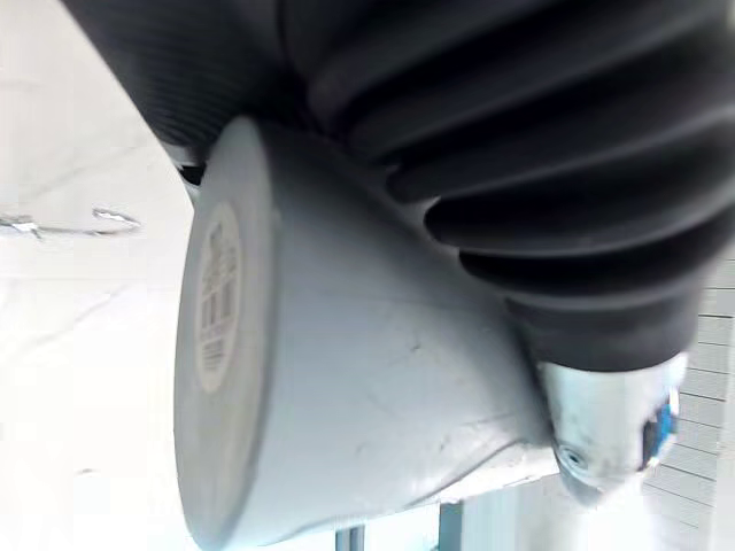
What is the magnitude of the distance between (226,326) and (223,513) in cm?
3.3

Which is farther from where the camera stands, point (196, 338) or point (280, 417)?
point (196, 338)

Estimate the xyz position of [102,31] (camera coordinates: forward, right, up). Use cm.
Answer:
(6.1, -4.9, 4.5)

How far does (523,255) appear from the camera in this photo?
0.206 feet

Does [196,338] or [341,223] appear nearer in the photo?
[341,223]

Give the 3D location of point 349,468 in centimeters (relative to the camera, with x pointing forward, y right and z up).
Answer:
(6.4, -0.5, -3.4)

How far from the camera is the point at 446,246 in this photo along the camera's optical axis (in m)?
0.076

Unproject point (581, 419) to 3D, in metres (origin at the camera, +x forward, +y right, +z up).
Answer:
(0.078, 0.046, -0.030)

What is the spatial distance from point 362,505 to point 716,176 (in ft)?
0.256

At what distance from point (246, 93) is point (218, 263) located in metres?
0.035

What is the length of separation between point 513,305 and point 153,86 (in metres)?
0.087

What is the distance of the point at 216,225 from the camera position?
8.0 cm

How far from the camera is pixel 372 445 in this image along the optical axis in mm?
66

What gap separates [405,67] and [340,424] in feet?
0.195

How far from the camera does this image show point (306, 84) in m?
0.062

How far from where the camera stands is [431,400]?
71 mm

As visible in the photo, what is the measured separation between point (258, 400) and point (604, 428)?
0.240ft

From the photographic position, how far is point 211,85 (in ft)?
0.229

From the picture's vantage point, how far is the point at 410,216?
0.073 m

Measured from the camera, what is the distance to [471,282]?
0.255ft

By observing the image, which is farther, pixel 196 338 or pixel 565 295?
pixel 196 338
